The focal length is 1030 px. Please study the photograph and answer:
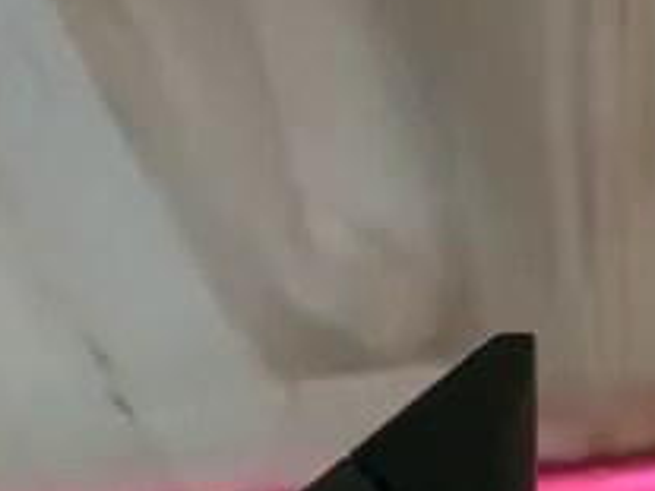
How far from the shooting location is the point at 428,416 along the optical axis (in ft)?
0.274

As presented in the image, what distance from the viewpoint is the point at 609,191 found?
111mm

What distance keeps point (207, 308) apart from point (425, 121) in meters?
0.038

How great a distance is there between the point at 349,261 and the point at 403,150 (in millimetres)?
18

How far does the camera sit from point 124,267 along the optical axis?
4.90 inches

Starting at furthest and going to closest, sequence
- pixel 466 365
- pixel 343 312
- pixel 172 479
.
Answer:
pixel 172 479 > pixel 343 312 > pixel 466 365

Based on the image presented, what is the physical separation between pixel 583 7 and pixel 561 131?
0.015 metres

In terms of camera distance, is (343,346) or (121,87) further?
(343,346)

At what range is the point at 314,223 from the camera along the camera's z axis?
0.117 meters

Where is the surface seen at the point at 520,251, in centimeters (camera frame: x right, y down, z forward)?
(2.3, 0.1, 11.8)

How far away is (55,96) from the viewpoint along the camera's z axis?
10.8cm

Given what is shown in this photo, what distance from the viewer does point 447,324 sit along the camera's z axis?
0.418ft

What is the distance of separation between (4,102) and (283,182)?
28 millimetres

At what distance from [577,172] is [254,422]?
2.31 inches

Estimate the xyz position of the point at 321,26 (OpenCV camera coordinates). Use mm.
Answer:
(0, -21, 99)

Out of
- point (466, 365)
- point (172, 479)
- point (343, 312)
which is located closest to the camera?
point (466, 365)

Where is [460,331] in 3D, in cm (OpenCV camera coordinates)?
(1.7, 1.1, 12.8)

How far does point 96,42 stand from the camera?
10.3 centimetres

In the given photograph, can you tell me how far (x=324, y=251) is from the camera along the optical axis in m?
0.120

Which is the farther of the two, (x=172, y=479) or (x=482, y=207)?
(x=172, y=479)

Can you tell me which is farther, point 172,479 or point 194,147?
point 172,479

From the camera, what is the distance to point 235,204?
0.381ft

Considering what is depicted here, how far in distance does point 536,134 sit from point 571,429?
52 mm
